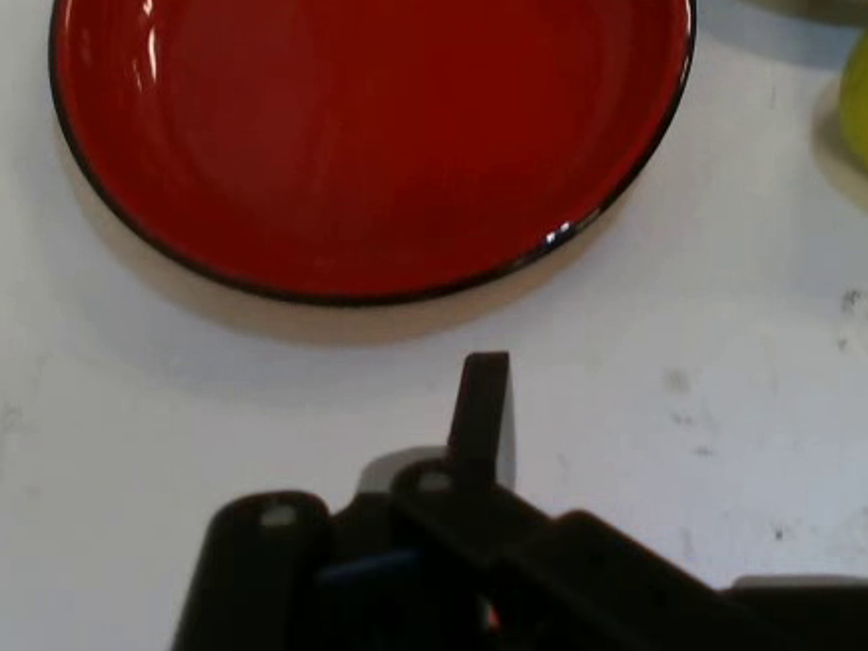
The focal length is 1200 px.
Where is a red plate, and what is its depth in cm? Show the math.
Pixel: (374, 22)
Endpoints: (52, 31), (691, 31)
Span in pixels = 691 − 52 = 639 px
True span ≈ 24.4 cm
Depth = focal length × true span / span in pixels = 1200 × 24.4 / 639 = 45.8 cm
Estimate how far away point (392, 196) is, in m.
0.464
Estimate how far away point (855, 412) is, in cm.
42.8
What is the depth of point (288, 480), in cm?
42.1
